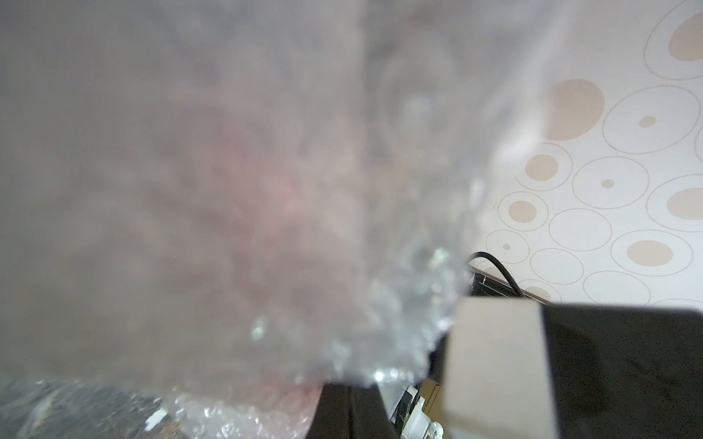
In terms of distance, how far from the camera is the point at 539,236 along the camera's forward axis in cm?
61.8

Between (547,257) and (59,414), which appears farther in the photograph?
(547,257)

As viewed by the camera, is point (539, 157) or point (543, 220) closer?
point (539, 157)

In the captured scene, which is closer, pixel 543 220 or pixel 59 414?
pixel 59 414

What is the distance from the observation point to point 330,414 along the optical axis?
64mm

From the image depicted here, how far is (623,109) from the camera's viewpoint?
16.74 inches

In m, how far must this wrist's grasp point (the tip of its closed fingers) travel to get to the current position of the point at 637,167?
0.654

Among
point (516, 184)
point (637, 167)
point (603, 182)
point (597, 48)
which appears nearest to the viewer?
point (597, 48)

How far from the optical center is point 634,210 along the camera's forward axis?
480 mm

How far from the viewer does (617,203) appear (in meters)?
0.492

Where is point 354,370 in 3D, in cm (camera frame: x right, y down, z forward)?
(0.2, 4.5, 7.9)

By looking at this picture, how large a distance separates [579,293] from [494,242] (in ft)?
0.730

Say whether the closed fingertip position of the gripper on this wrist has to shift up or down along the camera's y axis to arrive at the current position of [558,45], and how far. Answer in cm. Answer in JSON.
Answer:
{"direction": "up", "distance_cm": 33.7}

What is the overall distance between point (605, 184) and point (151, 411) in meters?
0.725

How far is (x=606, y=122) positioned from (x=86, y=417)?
70.7cm

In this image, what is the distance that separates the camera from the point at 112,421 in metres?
0.094

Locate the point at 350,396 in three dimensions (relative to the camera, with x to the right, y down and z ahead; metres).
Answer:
(0.001, 0.047, 0.070)

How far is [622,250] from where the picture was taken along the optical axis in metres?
0.525

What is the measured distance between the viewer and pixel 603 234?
0.531 metres

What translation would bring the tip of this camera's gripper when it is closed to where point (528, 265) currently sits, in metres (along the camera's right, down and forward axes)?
(0.494, 0.069, 0.578)

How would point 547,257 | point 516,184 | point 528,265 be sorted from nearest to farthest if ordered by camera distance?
point 516,184
point 547,257
point 528,265

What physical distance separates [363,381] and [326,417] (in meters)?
0.016

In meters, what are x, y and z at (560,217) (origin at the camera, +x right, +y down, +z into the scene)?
(0.490, -0.003, 0.567)

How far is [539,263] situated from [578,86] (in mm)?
404

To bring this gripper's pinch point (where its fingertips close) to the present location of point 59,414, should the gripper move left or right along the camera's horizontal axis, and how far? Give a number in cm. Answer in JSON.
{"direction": "left", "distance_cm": 9.4}

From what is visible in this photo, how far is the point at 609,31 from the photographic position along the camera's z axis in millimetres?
391

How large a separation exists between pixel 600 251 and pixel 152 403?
790mm
